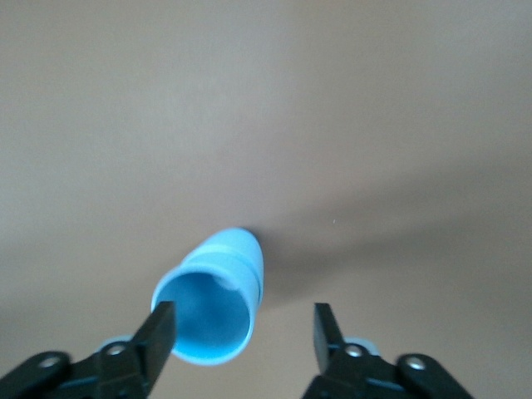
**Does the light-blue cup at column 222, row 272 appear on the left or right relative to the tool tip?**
The light-blue cup at column 222, row 272 is positioned to the gripper's left.

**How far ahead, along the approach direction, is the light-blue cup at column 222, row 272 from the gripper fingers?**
Looking down the gripper's axis, the fingertips are behind the light-blue cup at column 222, row 272 by 5.8 cm.

